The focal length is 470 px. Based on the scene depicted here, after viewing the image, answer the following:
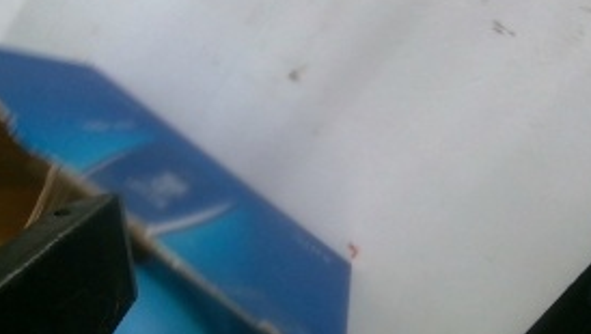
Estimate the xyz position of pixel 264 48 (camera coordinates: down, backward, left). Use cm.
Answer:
(-8.4, -33.9, 2.2)

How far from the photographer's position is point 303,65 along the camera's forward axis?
0.337 metres

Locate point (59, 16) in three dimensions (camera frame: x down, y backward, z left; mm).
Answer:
(-109, -354, 171)

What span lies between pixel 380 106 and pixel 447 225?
10.0 cm

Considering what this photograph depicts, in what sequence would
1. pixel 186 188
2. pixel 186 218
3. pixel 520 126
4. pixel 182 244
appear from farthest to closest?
pixel 520 126
pixel 186 188
pixel 186 218
pixel 182 244

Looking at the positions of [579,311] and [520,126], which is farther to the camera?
[579,311]

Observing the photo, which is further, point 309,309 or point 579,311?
point 579,311

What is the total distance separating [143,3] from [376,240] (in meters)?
0.240

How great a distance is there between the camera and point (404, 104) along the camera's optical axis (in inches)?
13.04

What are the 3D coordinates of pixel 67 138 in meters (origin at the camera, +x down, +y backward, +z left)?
(-0.013, -0.220, 0.104)

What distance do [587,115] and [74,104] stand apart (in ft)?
1.077

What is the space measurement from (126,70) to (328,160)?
0.534 ft

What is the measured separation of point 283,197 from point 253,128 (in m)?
0.055

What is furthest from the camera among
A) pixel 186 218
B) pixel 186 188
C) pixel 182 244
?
pixel 186 188

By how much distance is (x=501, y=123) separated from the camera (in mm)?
325

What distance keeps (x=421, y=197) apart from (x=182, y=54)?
0.661 ft

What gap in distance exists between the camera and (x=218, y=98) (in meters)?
0.347

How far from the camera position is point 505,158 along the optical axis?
1.073ft

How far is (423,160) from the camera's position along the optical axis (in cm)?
33.4

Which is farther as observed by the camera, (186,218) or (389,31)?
(389,31)

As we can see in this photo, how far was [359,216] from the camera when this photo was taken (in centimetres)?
34.4

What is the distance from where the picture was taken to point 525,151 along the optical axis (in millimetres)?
325

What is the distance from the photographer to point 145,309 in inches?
7.72
